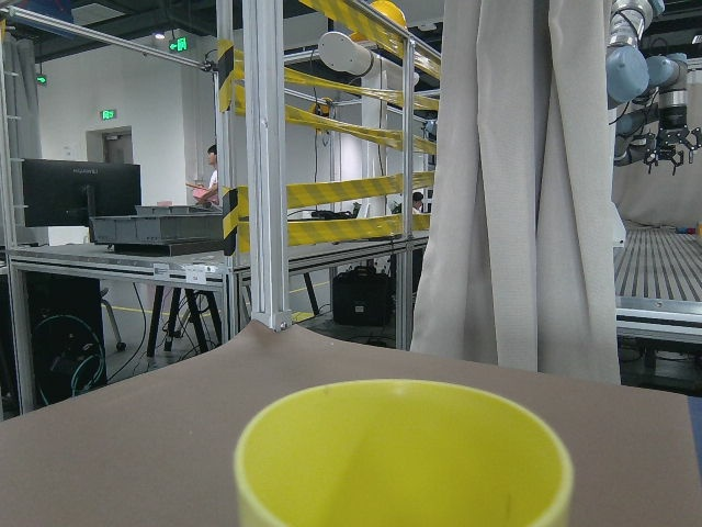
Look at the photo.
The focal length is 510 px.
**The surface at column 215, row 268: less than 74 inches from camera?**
Yes.

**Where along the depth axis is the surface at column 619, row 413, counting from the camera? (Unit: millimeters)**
The surface at column 619, row 413 sits about 354 millimeters away.

